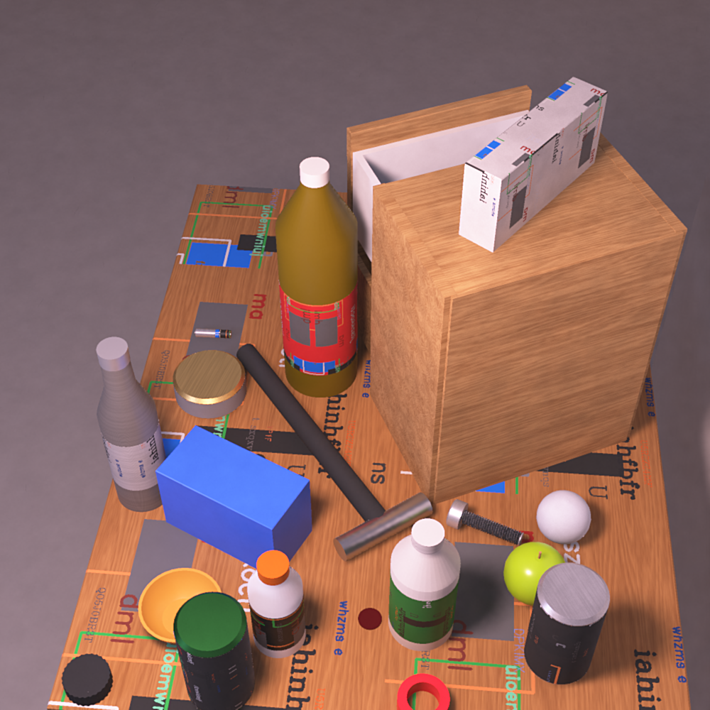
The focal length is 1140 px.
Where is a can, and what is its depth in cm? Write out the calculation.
Location: (566, 623)
Edges: (531, 615), (600, 632)
Span in the image = sqrt((600 - 531)^2 + (632 - 615)^2) = 71 px
True span ≈ 6.4 cm
Distance = focal length * true span / span in the image = 1140 * 6.4 / 71 = 102.8 cm
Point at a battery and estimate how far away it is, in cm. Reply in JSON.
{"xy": [213, 333], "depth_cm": 142.0}
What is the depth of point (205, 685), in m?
1.042
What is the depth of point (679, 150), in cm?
303.4
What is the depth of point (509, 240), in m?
1.076
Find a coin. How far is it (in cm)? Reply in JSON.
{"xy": [370, 618], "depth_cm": 115.8}
